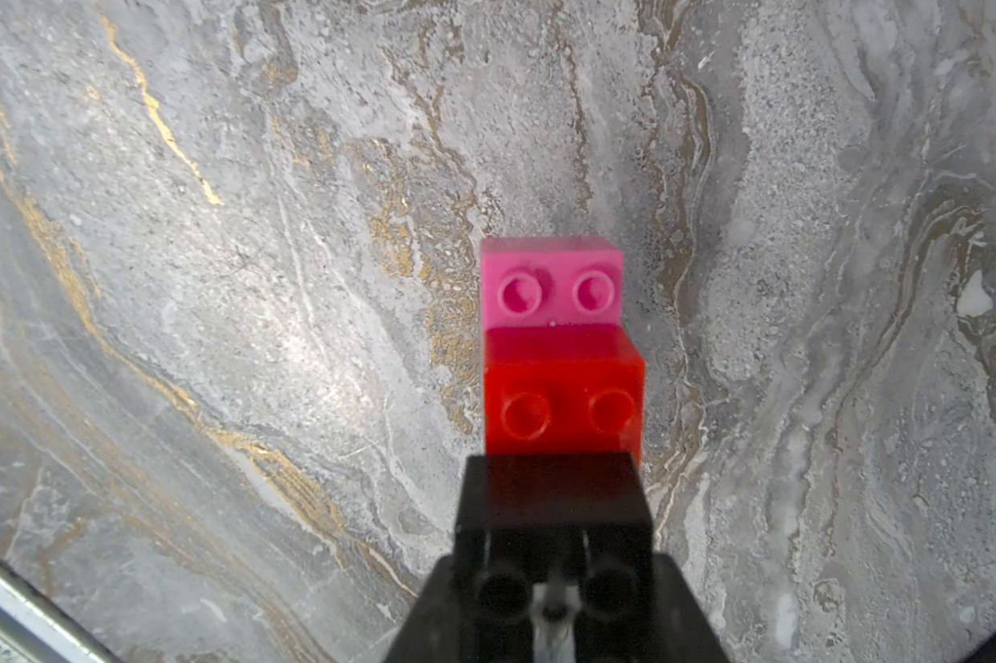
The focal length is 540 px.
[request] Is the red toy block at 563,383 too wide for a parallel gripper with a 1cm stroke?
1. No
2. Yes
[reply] 2.
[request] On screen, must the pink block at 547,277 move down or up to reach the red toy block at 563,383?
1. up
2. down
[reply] 2.
